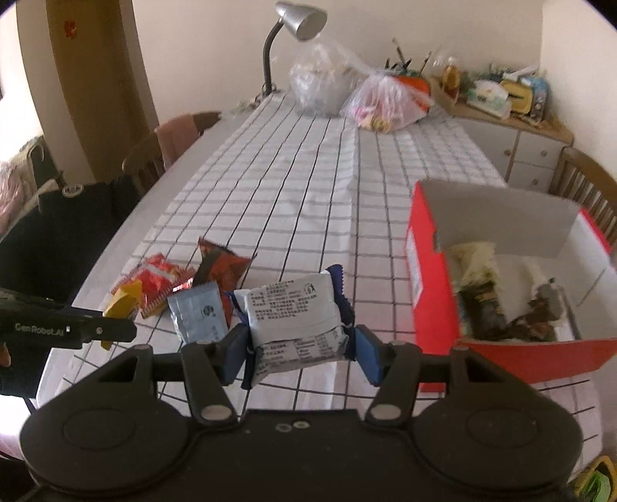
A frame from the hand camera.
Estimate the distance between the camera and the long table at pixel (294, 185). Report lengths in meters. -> 0.516
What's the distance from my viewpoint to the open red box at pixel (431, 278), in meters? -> 0.245
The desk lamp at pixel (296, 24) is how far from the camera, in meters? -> 0.651
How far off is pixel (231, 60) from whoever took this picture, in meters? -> 0.981
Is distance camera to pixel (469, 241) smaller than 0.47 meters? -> Yes
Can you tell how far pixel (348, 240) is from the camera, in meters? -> 0.401
